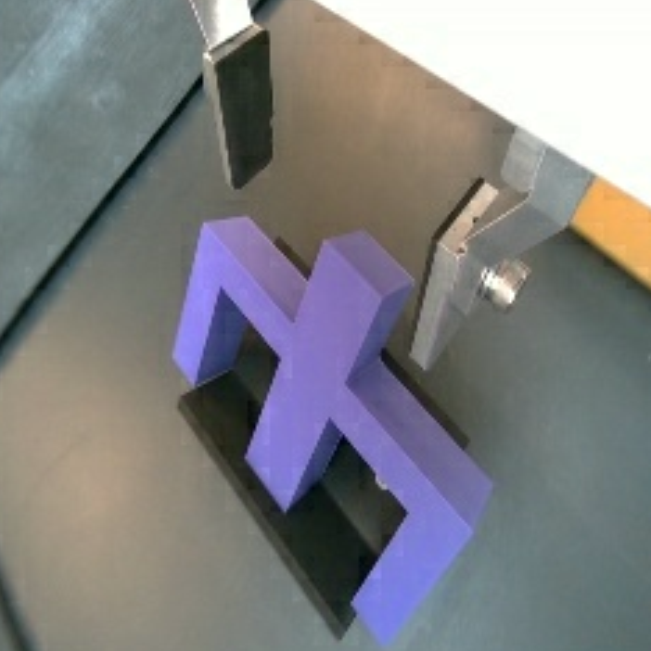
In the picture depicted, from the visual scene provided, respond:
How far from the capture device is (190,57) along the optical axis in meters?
0.31

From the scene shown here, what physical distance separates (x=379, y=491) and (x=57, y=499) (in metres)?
0.20

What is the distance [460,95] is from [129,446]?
0.883ft

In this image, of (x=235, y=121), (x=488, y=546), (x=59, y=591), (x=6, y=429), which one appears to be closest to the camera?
(x=235, y=121)

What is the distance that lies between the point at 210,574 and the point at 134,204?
19.8 cm

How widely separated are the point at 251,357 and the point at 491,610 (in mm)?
161

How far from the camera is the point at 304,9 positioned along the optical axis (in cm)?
32.2

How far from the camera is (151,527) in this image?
0.823ft

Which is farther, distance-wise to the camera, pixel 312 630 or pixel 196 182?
pixel 196 182

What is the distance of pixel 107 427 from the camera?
0.27 meters

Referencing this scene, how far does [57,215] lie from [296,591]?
0.25 m

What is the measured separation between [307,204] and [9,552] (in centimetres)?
25.2

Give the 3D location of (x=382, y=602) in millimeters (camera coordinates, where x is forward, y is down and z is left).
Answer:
(185, 89, -24)

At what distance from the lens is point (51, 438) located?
276mm

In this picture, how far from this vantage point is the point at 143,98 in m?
0.30

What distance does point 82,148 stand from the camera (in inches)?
11.57

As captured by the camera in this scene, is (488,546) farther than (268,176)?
No

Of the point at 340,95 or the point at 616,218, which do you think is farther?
the point at 340,95

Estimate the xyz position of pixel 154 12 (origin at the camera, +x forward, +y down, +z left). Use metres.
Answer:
(0.298, -0.164, 0.120)

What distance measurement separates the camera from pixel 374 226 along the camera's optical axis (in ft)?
0.89

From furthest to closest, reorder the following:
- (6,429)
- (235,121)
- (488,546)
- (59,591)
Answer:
(6,429)
(59,591)
(488,546)
(235,121)

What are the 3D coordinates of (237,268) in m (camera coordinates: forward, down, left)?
(0.200, -0.020, 0.041)

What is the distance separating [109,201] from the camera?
0.31 m
